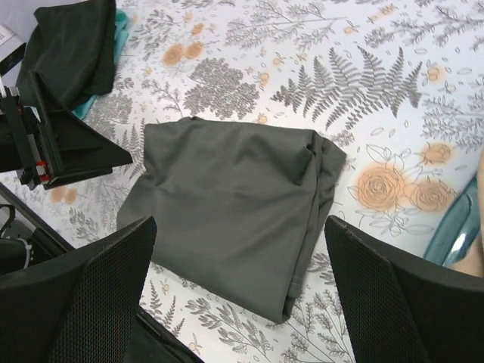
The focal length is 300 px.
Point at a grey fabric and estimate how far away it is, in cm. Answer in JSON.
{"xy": [236, 193], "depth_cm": 32.1}
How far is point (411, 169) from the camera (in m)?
0.268
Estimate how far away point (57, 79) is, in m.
0.527
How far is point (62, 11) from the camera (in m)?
0.565
